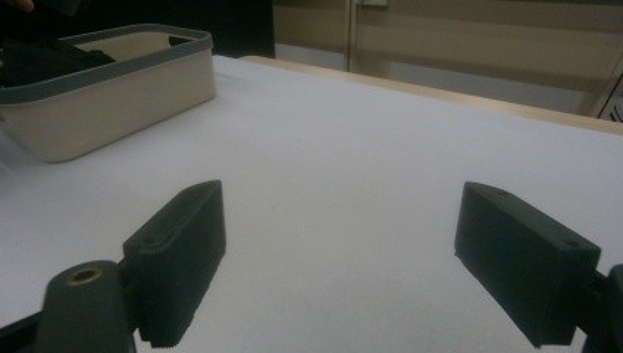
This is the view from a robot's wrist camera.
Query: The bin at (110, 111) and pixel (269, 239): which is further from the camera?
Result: The bin at (110, 111).
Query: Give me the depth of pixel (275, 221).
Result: 27.1 centimetres.
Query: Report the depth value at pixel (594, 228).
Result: 25.5 centimetres.
